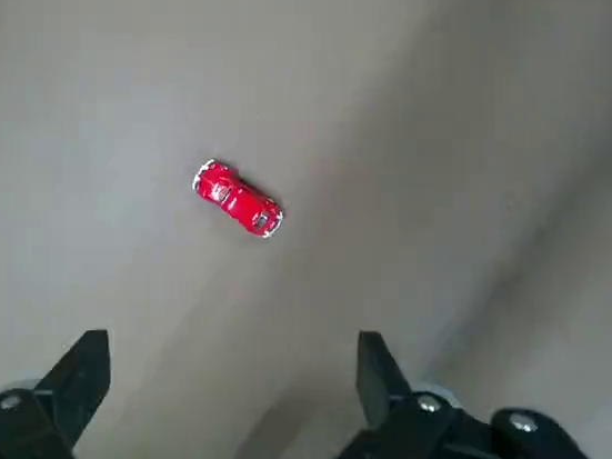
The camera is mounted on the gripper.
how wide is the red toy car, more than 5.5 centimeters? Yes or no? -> No
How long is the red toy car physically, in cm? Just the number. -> 11.9
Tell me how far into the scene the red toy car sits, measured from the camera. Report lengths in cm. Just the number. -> 51.2
